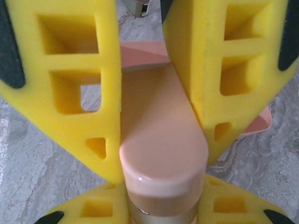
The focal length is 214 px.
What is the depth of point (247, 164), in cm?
25.7
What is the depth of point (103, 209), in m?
0.067
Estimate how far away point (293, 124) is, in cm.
30.4
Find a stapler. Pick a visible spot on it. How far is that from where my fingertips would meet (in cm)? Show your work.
Where the fingertips would meet: at (163, 187), depth ≈ 9.3 cm
Stapler: at (162, 139), depth ≈ 5.2 cm
Forward = object depth - fingertip depth = 5.2 - 9.3 = -4.1 cm
Right of the fingertips ≈ -0.1 cm
Down from the fingertips ≈ -2.7 cm
Straight-line distance = √(forward² + right² + down²) = √((-4.1)² + (-0.1)² + (-2.7)²) = 4.9 cm
